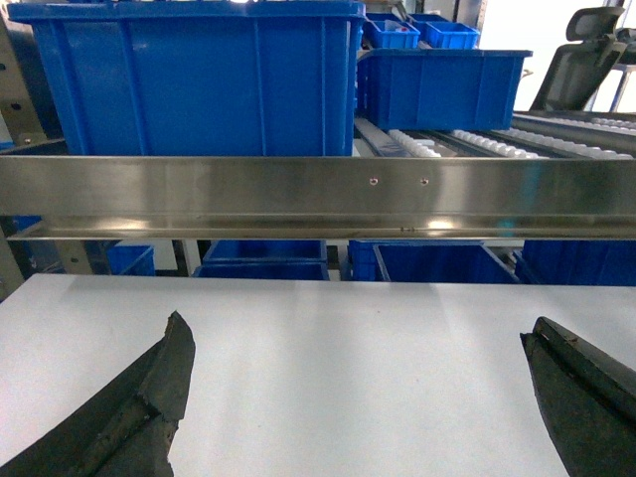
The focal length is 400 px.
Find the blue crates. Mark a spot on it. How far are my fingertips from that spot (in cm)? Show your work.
Where the fingertips would meet: pixel (362, 338), depth ≈ 10.0 cm
Blue crates: pixel (199, 84), depth ≈ 42.6 cm
Forward = object depth − fingertip depth = 42.6 − 10.0 = 32.6 cm
Right of the fingertips ≈ -14.5 cm
Down from the fingertips ≈ -19.6 cm
Straight-line distance = √(forward² + right² + down²) = √(32.6² + (-14.5)² + (-19.6)²) = 40.7 cm
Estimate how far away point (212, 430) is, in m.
0.36
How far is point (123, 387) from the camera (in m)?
0.08
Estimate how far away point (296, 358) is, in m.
0.44
